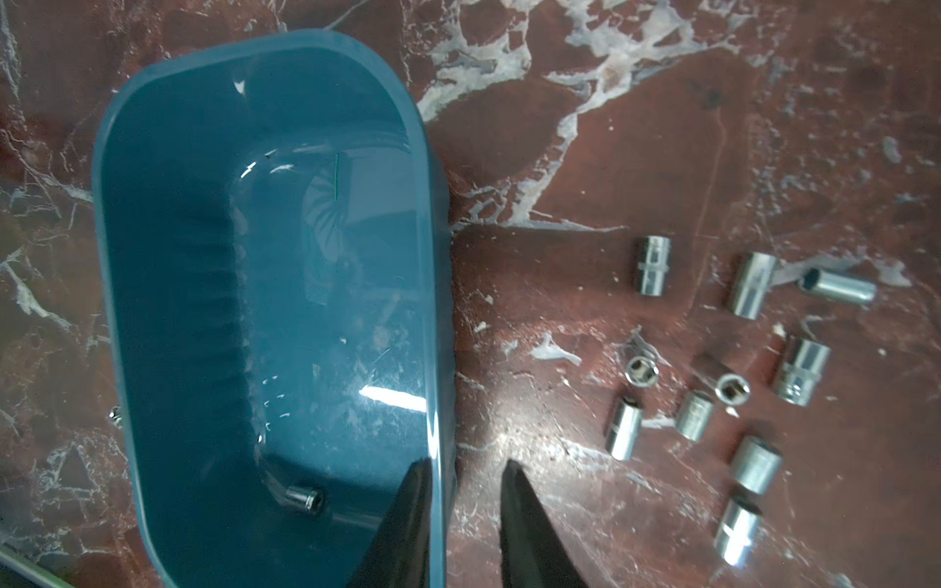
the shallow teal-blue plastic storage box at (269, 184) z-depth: 19.9 cm
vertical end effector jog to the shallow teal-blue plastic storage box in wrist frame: 5.1 cm up
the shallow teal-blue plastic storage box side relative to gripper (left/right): left
